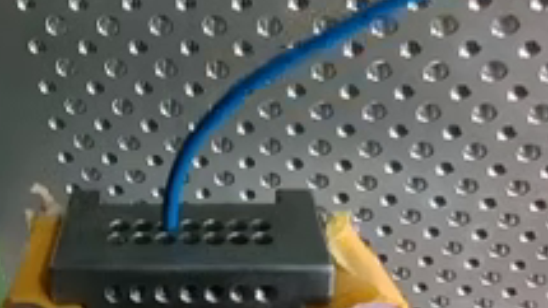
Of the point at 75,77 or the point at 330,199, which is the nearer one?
the point at 75,77

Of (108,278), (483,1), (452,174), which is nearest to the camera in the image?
(108,278)

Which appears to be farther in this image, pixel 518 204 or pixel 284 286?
pixel 518 204

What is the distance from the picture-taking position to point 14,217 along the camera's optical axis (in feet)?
1.186

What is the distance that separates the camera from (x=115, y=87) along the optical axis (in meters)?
0.302

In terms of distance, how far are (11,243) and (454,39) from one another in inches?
9.20

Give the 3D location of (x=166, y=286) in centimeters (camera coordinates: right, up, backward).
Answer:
(-1.5, -1.9, -10.7)

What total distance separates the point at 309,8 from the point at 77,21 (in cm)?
8.6

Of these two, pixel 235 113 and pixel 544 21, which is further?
pixel 235 113

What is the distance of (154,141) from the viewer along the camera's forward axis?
1.058 feet

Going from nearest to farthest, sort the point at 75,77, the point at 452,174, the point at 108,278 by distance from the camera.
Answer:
1. the point at 108,278
2. the point at 75,77
3. the point at 452,174

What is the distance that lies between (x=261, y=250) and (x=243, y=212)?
10 millimetres

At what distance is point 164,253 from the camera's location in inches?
4.25

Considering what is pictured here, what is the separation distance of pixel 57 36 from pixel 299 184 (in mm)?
122

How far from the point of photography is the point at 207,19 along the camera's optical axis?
0.279 m

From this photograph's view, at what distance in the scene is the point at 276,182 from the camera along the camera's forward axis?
13.38 inches

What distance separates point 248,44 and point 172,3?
3.5cm

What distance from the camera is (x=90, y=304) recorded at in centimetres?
10.7

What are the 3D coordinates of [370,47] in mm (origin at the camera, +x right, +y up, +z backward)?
(35, 39, -286)

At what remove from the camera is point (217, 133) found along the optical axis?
31.9 centimetres

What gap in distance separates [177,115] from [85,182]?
62 mm

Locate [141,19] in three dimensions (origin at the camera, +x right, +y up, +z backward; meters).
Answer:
(-0.049, 0.050, -0.279)

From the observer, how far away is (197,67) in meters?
0.294
